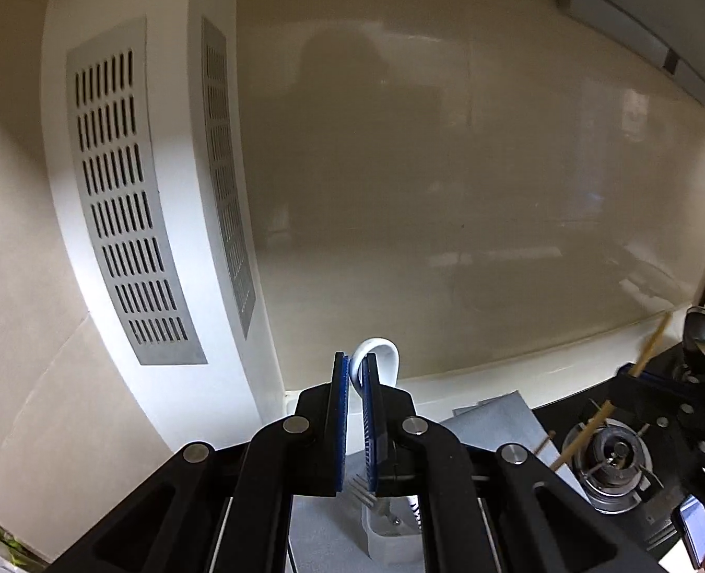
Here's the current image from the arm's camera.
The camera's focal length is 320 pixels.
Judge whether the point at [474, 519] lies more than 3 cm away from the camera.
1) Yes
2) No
1
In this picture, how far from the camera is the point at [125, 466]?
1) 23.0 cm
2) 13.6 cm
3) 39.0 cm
1
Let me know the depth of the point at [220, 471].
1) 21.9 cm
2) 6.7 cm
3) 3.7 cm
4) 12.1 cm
2
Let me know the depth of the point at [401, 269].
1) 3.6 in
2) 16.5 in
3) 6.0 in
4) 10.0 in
2
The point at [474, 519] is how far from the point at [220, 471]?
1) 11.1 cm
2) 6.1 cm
2
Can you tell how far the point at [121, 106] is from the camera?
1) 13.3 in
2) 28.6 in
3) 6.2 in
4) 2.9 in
3
